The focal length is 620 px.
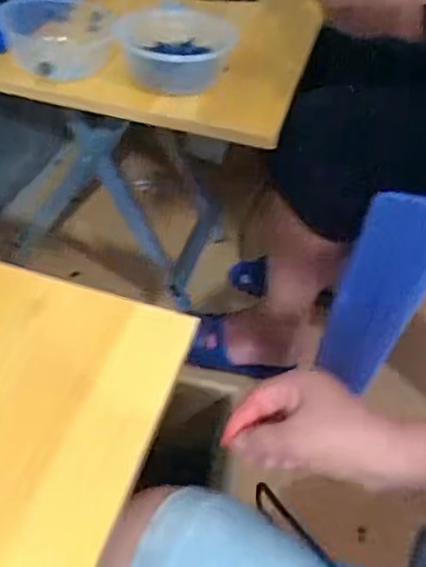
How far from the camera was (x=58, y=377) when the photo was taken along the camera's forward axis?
0.401m

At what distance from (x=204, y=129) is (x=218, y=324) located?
0.402m

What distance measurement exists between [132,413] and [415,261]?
0.433 m

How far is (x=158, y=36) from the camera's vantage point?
2.357 feet

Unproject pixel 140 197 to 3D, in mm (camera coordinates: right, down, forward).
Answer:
(-144, -172, 1219)

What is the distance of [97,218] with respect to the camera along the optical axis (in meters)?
1.128

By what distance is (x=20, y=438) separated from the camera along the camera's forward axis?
0.381 meters

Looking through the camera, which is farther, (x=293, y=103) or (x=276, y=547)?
(x=293, y=103)

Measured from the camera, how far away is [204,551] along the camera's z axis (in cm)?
37.7

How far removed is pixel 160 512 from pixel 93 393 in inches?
3.28

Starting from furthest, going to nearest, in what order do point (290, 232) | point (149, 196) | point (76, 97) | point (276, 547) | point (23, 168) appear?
1. point (149, 196)
2. point (23, 168)
3. point (290, 232)
4. point (76, 97)
5. point (276, 547)

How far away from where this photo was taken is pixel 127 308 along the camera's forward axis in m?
0.437

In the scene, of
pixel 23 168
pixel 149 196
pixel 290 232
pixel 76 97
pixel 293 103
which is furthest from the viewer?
pixel 149 196

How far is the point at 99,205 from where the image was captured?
1115 mm

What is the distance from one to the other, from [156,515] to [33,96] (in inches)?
17.82

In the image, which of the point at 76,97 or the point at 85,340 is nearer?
the point at 85,340

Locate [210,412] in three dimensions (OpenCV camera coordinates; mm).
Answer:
(-4, 154, 764)

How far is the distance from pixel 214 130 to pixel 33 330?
1.017 feet

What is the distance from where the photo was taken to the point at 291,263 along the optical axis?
2.893ft

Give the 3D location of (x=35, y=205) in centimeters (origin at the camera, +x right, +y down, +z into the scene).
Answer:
(-32.2, -14.1, 110.4)

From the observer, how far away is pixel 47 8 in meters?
0.692

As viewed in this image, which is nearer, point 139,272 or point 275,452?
point 275,452

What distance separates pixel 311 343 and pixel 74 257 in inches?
17.02
